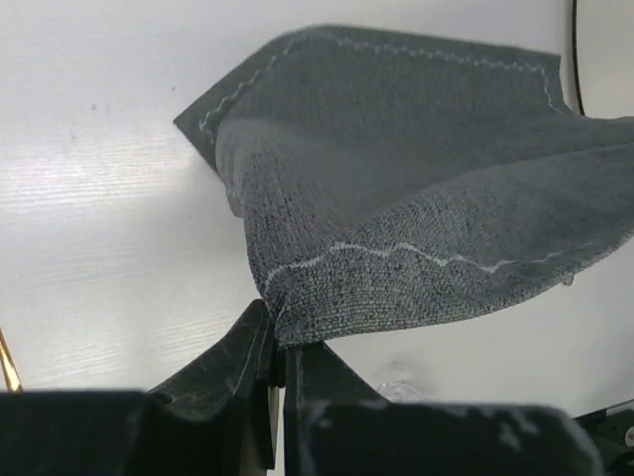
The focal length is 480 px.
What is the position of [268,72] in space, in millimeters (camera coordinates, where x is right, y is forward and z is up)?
(-49, 489, 167)

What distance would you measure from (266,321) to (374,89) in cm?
44.4

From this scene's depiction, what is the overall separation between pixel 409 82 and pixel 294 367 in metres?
0.495

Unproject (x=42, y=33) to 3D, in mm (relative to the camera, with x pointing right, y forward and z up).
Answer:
(-249, 425, 185)

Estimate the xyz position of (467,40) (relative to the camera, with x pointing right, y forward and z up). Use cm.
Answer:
(17.3, 56.3, 22.7)

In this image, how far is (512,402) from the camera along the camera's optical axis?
629 millimetres

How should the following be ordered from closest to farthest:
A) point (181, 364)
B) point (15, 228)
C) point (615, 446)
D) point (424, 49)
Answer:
point (15, 228), point (181, 364), point (424, 49), point (615, 446)

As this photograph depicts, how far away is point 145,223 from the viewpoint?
0.465m

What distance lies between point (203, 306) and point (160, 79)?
0.228 metres

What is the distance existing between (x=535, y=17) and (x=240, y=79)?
0.373m

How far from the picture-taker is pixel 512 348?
0.621 metres

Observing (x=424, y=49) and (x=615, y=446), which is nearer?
(x=424, y=49)

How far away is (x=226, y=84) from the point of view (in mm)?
478

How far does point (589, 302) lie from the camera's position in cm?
65.7

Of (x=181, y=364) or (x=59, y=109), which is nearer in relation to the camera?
(x=59, y=109)

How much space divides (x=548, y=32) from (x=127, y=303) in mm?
582

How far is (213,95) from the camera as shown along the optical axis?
474 millimetres

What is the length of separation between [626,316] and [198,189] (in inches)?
24.14

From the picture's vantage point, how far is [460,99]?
55.0cm

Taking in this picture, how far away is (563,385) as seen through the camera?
0.655 m

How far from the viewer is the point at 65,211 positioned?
44.1 centimetres

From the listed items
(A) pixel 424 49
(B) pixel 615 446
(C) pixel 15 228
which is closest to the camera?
(C) pixel 15 228
